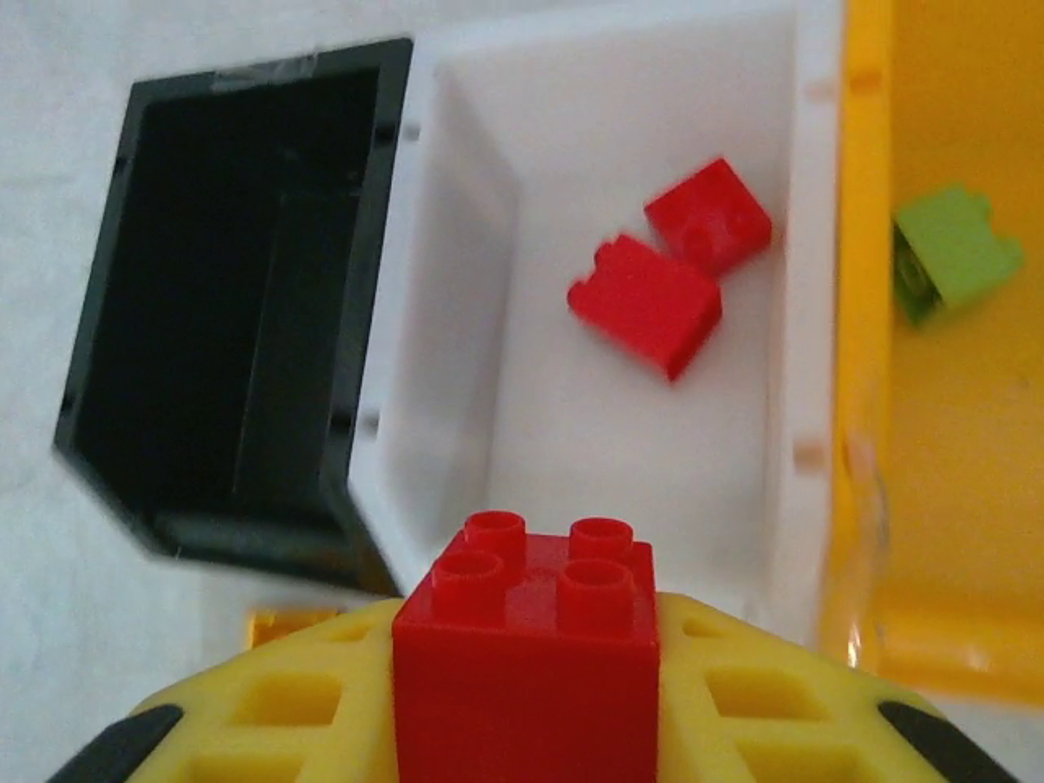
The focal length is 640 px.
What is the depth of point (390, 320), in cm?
18.3
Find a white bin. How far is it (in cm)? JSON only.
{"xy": [548, 123], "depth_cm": 21.7}
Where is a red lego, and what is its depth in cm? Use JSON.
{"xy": [527, 640], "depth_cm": 6.4}
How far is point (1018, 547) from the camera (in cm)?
18.6
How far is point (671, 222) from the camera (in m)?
0.216
